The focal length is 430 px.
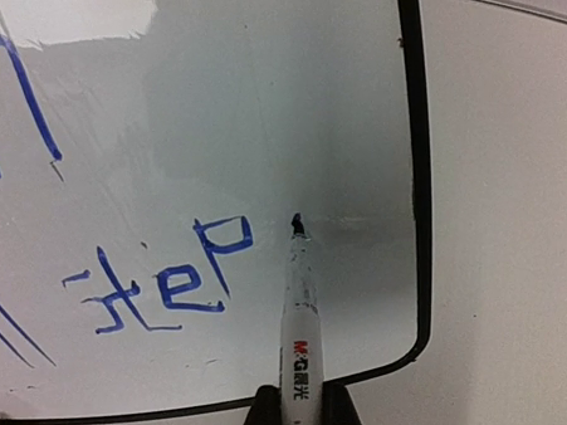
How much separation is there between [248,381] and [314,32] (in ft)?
0.450

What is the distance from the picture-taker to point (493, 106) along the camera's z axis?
292 mm

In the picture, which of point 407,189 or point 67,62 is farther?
point 407,189

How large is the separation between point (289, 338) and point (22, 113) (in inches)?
3.73

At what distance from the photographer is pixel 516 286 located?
0.742 feet

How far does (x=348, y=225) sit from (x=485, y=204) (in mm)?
160

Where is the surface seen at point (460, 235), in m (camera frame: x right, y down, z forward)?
(0.106, 0.015, 0.245)

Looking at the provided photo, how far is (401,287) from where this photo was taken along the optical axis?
151 mm

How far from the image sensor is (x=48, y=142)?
11.1 centimetres

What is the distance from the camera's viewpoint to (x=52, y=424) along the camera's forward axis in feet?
0.606

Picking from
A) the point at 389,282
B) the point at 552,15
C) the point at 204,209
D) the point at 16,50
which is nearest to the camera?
the point at 16,50

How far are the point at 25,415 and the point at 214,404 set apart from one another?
4.09 inches

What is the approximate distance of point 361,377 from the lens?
0.589 feet

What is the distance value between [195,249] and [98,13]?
76mm

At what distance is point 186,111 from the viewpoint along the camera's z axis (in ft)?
0.364

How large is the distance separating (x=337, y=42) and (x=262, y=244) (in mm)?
65

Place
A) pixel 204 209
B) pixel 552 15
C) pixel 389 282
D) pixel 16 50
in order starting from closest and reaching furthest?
pixel 16 50, pixel 204 209, pixel 389 282, pixel 552 15

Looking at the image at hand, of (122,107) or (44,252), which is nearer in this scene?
(122,107)

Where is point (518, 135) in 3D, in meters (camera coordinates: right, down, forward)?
(0.170, -0.054, 0.278)

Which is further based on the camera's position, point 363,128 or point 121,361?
point 121,361

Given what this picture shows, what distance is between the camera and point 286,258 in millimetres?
140

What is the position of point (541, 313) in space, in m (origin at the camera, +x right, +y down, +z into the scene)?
(0.148, 0.061, 0.216)

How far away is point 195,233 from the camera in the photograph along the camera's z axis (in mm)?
132
